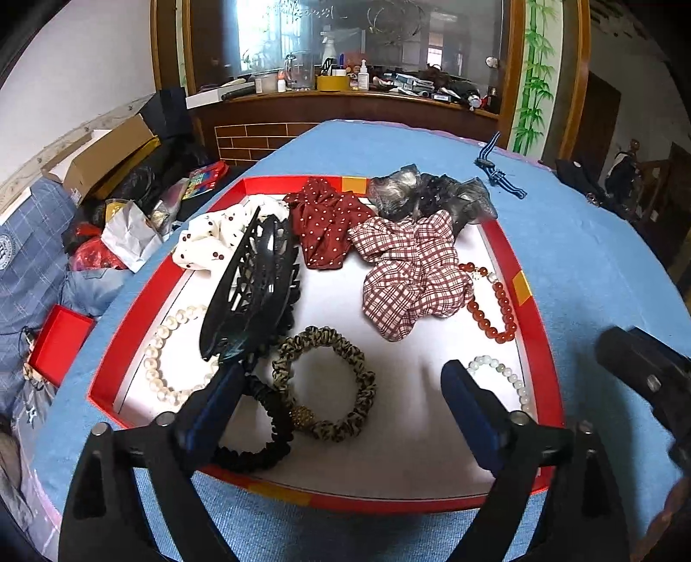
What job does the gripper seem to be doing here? Sorting or picking up hair accessories and bracelets
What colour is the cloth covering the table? Blue
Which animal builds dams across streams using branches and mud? The beaver
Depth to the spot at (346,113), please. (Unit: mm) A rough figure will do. Looking through the camera, the spot at (346,113) is about 713mm away.
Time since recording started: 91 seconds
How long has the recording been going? 91 seconds
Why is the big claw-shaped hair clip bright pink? It isn't pink; it's black.
